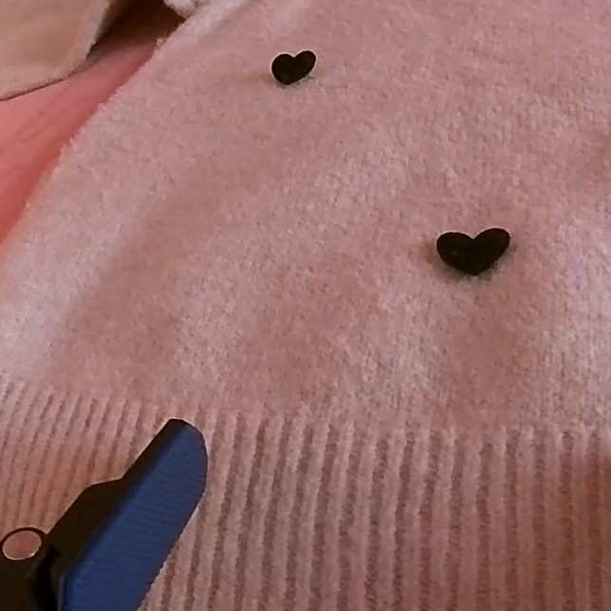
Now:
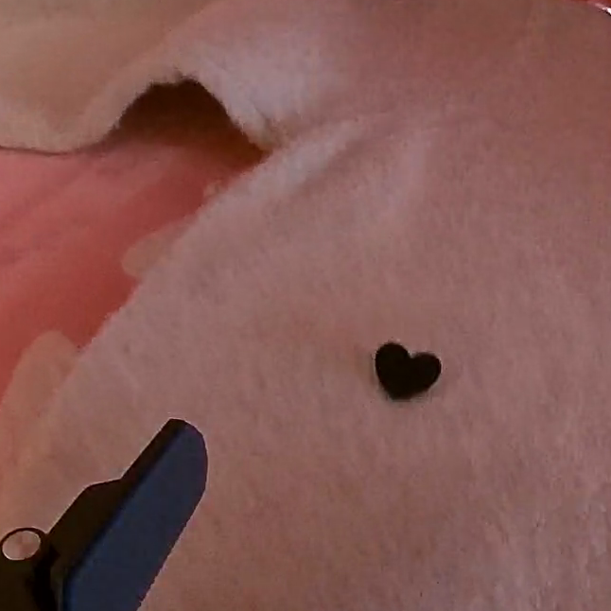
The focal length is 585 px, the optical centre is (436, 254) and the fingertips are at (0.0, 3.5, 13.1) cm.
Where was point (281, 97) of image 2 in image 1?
out of view
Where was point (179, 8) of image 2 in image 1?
out of view
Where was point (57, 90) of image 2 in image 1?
[48, 49]
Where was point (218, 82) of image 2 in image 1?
out of view
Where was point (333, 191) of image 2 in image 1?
[245, 18]
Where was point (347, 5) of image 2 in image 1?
out of view
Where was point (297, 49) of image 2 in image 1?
out of view
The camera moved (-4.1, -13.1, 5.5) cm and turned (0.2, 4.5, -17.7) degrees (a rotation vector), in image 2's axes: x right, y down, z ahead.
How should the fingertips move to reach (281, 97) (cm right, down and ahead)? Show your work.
Same point in image 1: out of view, so can't triangulate
Estimated depth ≈ 24.5 cm
Right of the camera ≈ -6.8 cm
Down from the camera ≈ -6.9 cm
Offset = (right, down, depth) - fingertips = (-6.8, -6.9, 24.5) - (0.0, 3.5, 13.1) = (-6.8, -10.4, 11.4) cm
Would closing now pinch that exact spot? no
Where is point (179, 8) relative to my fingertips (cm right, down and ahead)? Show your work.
Same point in image 1: out of view, so can't triangulate
Estimated depth ≈ 28.1 cm
Right of the camera ≈ -14.3 cm
Down from the camera ≈ -13.6 cm
Offset = (right, down, depth) - fingertips = (-14.3, -13.6, 28.1) - (0.0, 3.5, 13.1) = (-14.3, -17.1, 15.0) cm
Would closing now pinch that exact spot? no
